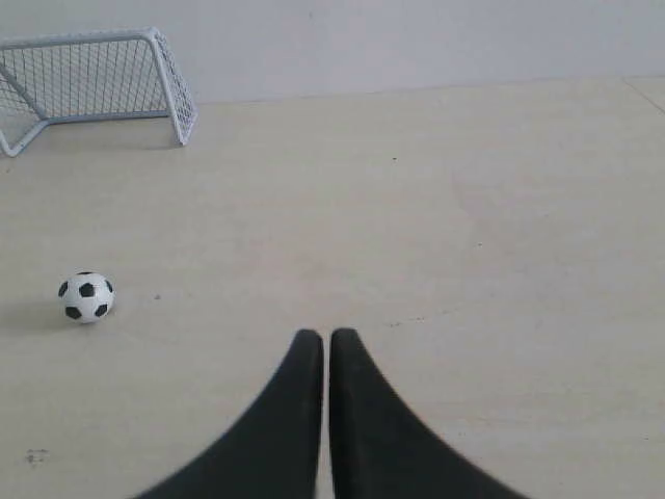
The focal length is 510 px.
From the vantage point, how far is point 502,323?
13.45 inches

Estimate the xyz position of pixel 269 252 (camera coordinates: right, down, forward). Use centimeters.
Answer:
(-5.0, 2.0, 42.0)

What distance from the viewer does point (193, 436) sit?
0.291 meters

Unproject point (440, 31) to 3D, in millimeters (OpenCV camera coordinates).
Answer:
(133, -239, 628)

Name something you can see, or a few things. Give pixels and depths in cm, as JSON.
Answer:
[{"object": "goal", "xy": [92, 82], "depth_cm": 63.6}]

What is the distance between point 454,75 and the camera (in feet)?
2.174

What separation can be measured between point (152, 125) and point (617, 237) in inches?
20.56

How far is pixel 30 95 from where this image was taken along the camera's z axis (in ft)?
2.067

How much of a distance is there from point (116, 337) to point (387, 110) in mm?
411

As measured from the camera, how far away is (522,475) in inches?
10.27

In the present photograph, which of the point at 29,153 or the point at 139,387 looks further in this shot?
the point at 29,153

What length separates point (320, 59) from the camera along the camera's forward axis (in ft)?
2.122

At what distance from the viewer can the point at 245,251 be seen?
16.65 inches

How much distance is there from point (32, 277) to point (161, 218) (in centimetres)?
11.1

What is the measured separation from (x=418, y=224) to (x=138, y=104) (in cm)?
41.5

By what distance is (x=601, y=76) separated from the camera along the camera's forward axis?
0.665 metres

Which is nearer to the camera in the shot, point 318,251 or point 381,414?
point 381,414

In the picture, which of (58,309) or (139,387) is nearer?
(139,387)
